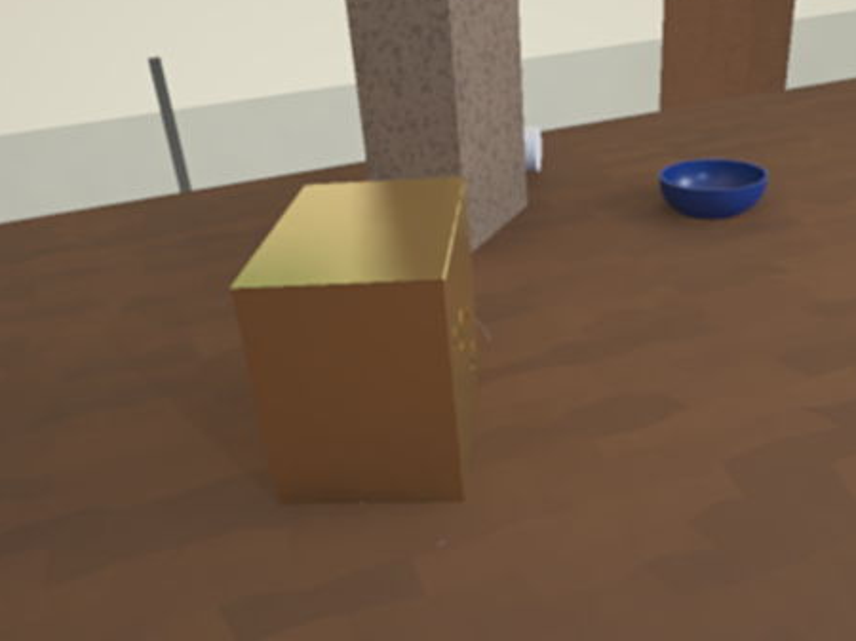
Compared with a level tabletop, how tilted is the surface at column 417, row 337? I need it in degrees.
90
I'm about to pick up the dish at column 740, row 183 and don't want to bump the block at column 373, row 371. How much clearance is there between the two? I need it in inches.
7.4
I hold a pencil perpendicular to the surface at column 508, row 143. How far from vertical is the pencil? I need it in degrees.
90
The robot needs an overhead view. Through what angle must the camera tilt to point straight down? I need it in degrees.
64
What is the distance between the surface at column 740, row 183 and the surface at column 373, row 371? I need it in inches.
13.5
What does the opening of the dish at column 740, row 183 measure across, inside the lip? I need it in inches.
2.3
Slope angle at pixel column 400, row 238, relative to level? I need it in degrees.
0
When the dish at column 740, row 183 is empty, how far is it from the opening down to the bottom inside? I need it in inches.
0.7
